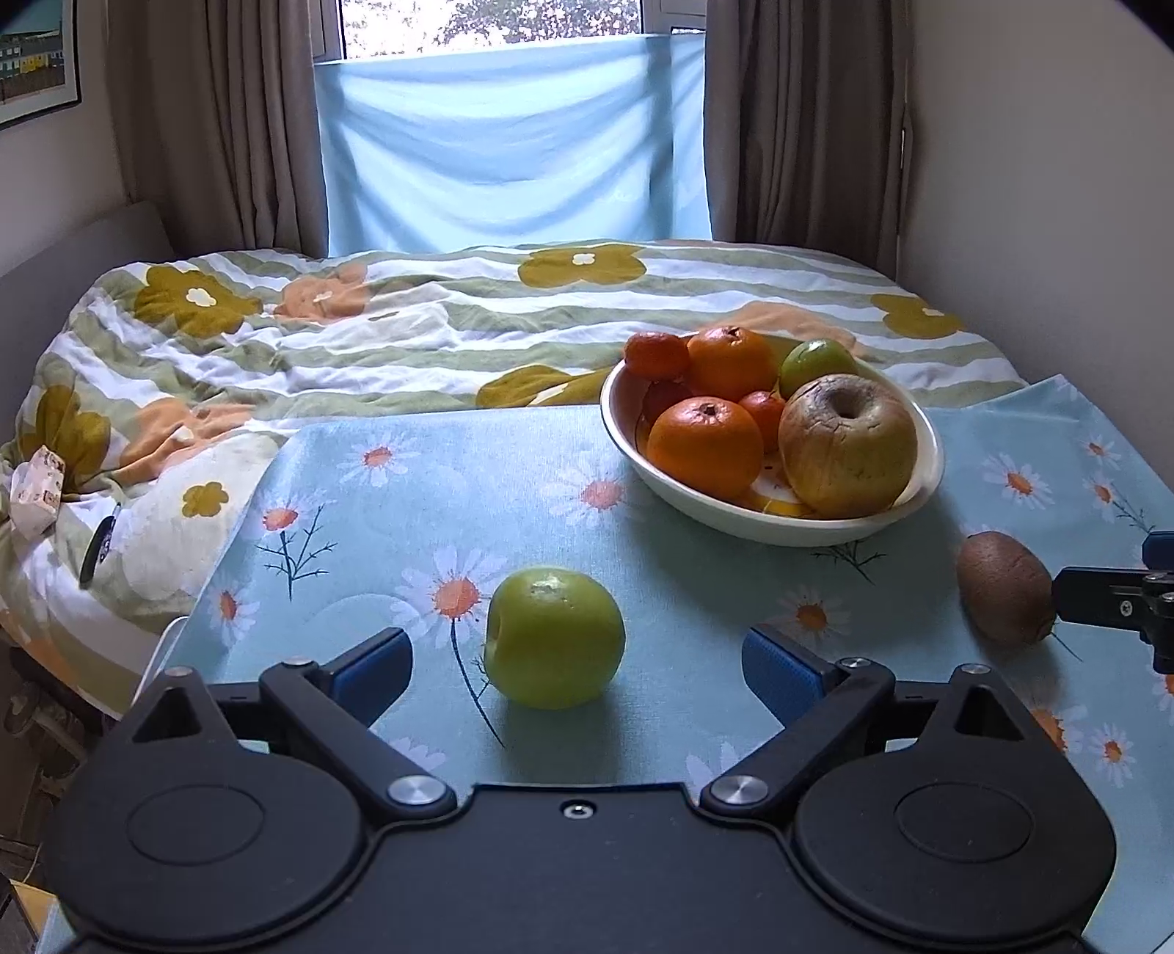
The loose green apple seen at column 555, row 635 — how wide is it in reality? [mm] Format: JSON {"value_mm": 49}
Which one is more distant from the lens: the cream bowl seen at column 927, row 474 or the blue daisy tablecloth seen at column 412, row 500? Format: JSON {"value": "blue daisy tablecloth"}
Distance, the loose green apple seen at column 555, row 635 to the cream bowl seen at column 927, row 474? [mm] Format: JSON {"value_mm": 214}
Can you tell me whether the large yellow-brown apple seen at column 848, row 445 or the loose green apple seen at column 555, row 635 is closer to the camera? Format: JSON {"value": "loose green apple"}
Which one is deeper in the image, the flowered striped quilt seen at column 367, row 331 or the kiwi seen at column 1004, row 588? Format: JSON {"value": "flowered striped quilt"}
